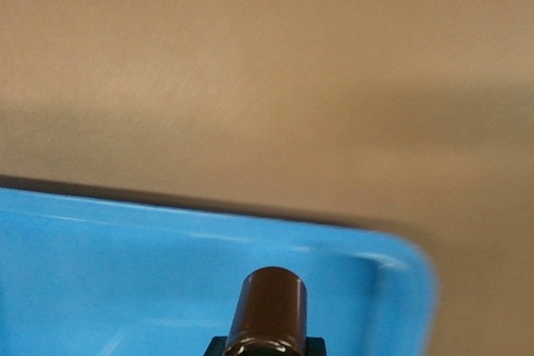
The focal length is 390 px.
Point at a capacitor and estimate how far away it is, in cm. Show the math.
Position in the image: (263, 355)
Edges: (231, 331), (305, 333)
Size in the image = sqrt((305 - 231)^2 + (333 - 331)^2) = 74 px
Physical size: about 2.8 cm
Distance = focal length * physical size / size in the image = 390 * 2.8 / 74 = 14.8 cm
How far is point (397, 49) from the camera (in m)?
0.202
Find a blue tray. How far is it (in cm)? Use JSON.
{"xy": [93, 294], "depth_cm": 26.0}
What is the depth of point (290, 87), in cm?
21.1
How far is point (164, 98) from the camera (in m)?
0.218
